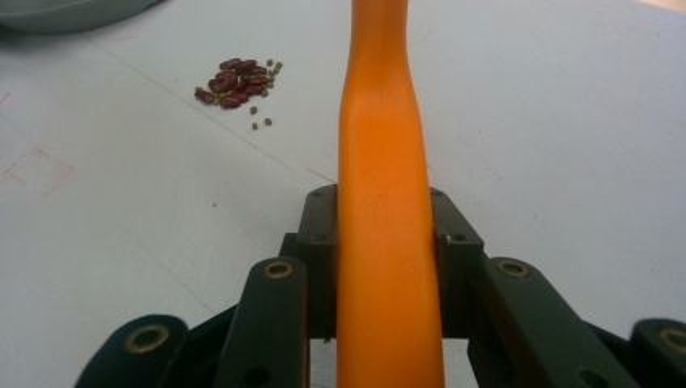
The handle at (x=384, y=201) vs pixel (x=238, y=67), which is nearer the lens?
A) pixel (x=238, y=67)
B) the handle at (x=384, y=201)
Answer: B
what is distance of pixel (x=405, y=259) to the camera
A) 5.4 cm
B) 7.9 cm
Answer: B
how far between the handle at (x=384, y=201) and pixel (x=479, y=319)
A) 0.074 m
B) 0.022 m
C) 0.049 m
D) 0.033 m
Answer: D
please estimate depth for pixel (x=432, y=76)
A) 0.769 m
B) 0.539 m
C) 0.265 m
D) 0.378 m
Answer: C
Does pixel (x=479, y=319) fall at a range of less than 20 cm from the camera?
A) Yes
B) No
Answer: A
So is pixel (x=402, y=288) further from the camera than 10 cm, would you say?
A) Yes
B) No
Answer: B
